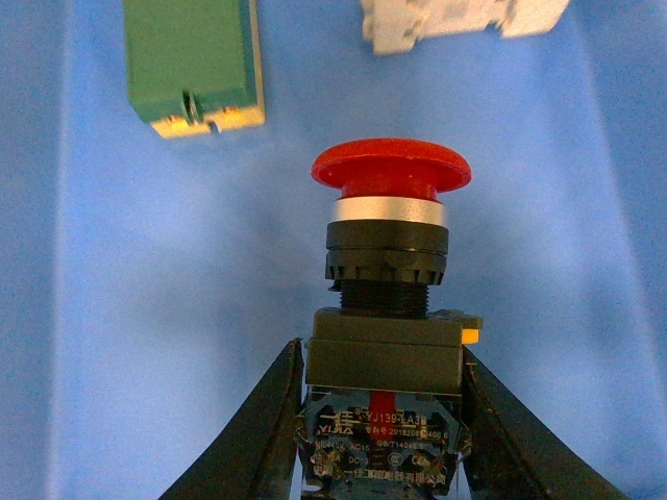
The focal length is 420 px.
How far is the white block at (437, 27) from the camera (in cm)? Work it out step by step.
True size ≈ 7.4 cm
Opposite edges: (362, 27), (552, 27)
Size in the image = 552 − 362 = 190 px
Depth = focal length × true size ÷ size in the image = 420 × 7.4 ÷ 190 = 16.4 cm
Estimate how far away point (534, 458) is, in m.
0.065
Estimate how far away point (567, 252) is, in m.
0.148
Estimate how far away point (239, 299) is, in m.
0.154
